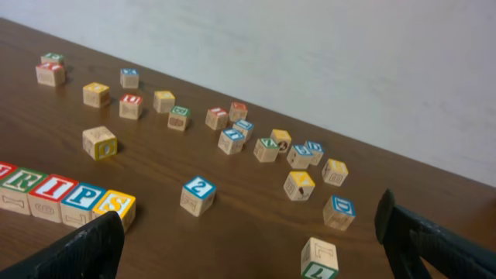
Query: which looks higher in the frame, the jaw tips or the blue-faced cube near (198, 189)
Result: the blue-faced cube near (198, 189)
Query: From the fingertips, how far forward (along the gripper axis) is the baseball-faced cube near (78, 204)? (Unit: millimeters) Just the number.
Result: 115
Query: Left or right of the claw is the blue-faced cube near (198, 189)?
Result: left
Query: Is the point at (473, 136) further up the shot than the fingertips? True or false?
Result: true
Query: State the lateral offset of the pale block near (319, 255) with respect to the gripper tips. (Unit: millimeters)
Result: right: 76
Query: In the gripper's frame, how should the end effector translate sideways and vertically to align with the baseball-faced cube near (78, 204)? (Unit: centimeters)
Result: left: 15.8 / down: 8.3
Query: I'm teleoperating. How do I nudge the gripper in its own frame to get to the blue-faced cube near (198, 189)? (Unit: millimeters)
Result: left: 55 / down: 104 / forward: 169
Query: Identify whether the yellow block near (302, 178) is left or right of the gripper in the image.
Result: right
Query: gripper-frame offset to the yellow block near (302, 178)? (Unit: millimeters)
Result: right: 81 / down: 134 / forward: 236
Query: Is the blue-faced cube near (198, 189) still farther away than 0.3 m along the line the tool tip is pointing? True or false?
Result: false
